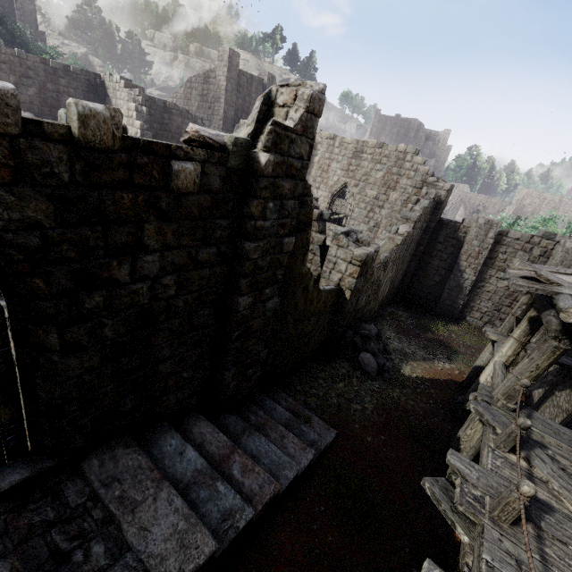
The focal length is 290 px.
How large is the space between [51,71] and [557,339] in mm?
25423

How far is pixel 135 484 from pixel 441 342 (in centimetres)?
1466

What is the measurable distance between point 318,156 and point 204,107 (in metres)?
13.9

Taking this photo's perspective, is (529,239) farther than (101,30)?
No

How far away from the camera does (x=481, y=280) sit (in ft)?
57.6

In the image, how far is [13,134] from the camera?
93.8 inches

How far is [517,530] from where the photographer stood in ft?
13.3

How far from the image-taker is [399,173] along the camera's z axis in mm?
17516

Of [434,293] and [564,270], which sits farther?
[434,293]

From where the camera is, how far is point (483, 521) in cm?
410

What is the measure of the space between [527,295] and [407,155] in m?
11.1

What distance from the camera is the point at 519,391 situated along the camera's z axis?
20.6 ft

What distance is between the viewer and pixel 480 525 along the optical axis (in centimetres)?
414

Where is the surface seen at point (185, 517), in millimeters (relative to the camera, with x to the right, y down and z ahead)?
(-1414, 3263, 4023)

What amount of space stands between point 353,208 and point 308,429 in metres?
15.8

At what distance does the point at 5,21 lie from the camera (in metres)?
22.6

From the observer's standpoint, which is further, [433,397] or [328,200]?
[328,200]

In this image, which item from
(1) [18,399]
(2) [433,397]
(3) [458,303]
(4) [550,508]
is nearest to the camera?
(1) [18,399]

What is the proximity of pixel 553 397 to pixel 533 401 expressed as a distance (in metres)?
1.60

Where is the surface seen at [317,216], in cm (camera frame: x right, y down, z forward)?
(118, -258, 1067)

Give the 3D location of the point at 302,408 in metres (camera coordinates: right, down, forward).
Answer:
(0.48, 3.57, 8.30)

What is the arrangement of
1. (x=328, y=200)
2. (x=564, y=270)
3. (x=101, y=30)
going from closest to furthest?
1. (x=564, y=270)
2. (x=328, y=200)
3. (x=101, y=30)

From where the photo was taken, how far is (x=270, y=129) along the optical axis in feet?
14.1
